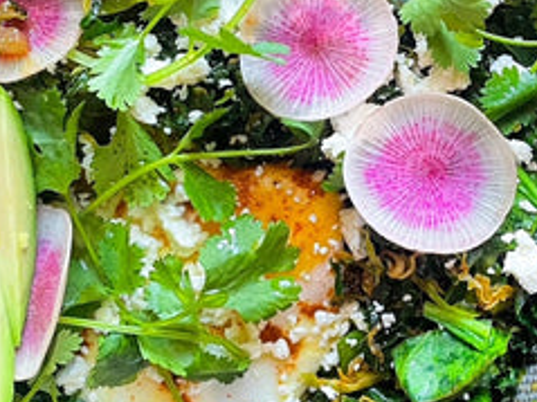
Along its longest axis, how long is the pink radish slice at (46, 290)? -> Roughly 4.1 cm
